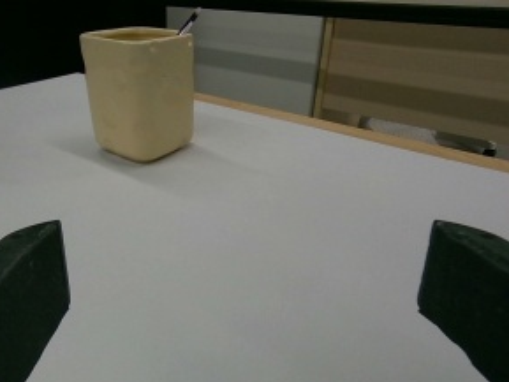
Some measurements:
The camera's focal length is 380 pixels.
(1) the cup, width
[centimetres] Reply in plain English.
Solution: A grasp on the cup requires a jaw opening of about 10 centimetres.
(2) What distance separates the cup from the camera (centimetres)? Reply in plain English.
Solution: The depth of the cup is 32 centimetres.
